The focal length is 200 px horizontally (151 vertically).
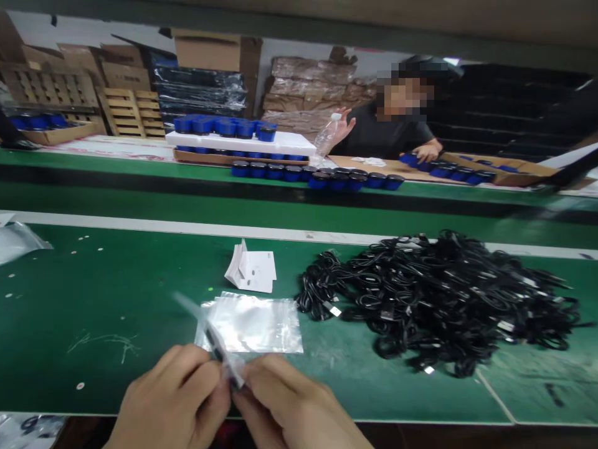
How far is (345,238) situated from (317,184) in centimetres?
30.9

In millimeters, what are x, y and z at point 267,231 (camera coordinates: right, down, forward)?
(-69, 21, 416)

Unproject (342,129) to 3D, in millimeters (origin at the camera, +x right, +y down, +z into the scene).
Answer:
(158, -492, 822)

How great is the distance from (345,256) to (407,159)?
2.428ft

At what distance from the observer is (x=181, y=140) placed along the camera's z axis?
1.954 feet

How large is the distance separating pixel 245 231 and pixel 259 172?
0.370 m

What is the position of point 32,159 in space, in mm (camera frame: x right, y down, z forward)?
(-852, -282, 437)

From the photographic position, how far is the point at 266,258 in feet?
1.151

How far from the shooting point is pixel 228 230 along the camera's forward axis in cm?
38.8

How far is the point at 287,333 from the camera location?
25.6 cm

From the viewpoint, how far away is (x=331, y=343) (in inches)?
10.79

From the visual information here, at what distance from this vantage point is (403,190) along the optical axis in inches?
33.16

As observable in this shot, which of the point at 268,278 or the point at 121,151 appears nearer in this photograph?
the point at 268,278

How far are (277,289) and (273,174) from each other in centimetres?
51.9

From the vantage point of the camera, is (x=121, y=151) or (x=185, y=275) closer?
(x=185, y=275)

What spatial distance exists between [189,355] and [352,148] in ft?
4.024

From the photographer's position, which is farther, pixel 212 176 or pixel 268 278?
pixel 212 176

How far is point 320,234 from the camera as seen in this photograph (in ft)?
1.504

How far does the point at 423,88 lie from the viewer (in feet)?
2.754

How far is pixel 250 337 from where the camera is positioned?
0.797ft

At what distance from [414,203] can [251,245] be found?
2.547ft
